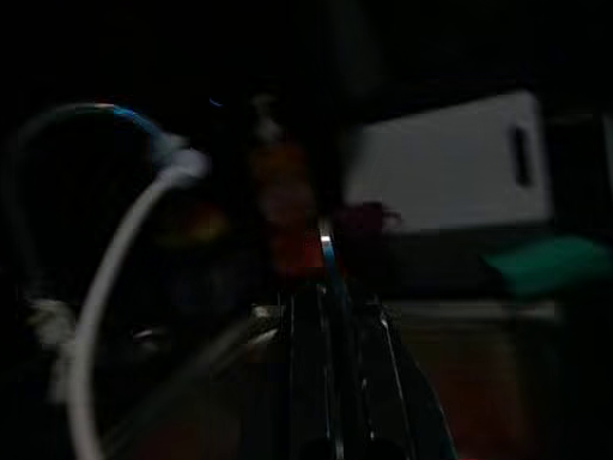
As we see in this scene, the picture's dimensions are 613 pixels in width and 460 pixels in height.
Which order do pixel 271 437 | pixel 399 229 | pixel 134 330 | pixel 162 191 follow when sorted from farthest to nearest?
pixel 399 229
pixel 134 330
pixel 162 191
pixel 271 437

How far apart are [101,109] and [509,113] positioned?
531 millimetres

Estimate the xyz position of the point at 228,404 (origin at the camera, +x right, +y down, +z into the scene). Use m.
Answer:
(-0.080, 0.178, 0.502)

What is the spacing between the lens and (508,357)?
1.518 feet

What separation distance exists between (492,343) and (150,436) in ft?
1.129

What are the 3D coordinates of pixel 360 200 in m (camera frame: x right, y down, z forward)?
(0.091, -0.050, 0.820)

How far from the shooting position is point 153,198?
0.397m

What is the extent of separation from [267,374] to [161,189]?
1.116 ft

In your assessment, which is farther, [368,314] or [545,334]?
[545,334]

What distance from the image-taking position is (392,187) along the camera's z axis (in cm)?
78.0

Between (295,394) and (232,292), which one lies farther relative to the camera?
(232,292)

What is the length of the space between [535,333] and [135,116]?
0.428 meters

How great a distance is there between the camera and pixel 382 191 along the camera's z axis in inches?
31.06

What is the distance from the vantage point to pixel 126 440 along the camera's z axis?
0.451m

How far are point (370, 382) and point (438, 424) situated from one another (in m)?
0.011

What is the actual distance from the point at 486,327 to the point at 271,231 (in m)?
0.323

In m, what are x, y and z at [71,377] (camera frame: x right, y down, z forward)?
(-0.170, 0.107, 0.350)

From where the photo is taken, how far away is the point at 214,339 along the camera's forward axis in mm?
585

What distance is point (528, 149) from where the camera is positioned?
26.85 inches

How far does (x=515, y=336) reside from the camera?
1.611 feet

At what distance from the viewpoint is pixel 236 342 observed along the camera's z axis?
58.6 cm

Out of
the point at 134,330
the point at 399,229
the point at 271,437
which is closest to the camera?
the point at 271,437

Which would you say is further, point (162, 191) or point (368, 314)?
point (162, 191)
